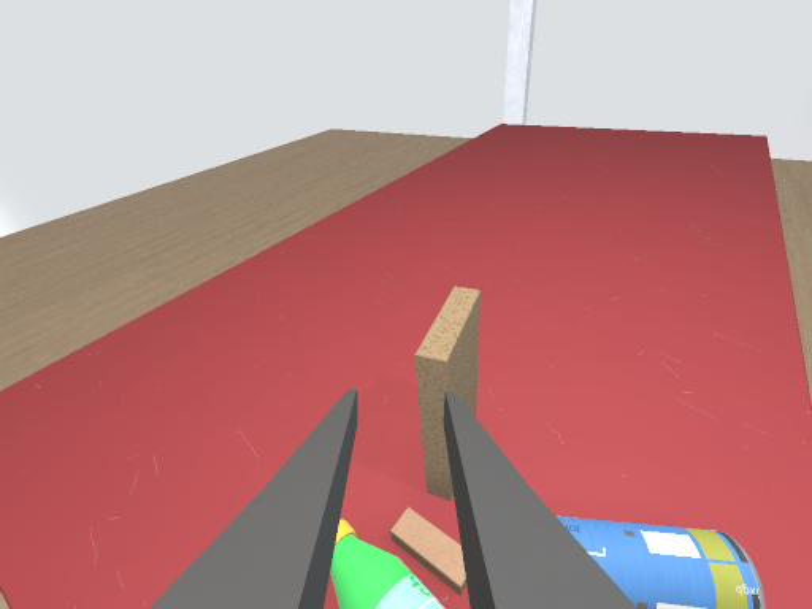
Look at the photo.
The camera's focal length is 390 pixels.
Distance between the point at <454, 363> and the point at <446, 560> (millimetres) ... 144
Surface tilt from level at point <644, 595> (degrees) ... 53
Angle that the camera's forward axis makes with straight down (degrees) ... 55
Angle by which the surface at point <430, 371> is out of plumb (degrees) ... 0
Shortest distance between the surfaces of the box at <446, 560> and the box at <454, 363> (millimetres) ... 24
